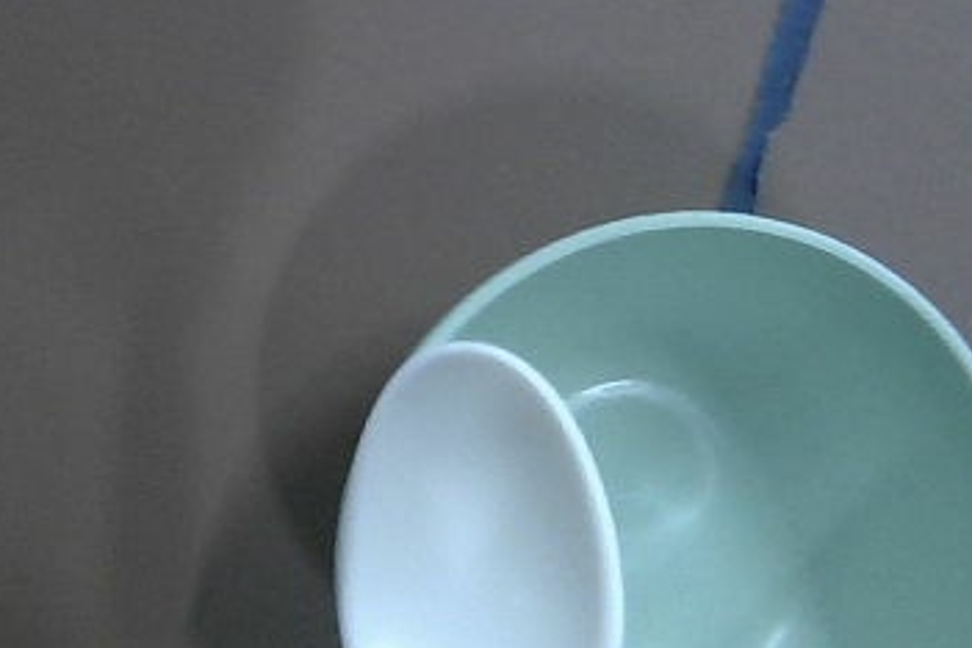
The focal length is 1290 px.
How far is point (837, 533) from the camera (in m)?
0.289
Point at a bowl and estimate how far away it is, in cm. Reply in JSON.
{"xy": [804, 444], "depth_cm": 29.0}
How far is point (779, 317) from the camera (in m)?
0.274
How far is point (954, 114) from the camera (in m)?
0.307
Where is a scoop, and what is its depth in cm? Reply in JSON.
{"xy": [477, 574], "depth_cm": 19.4}
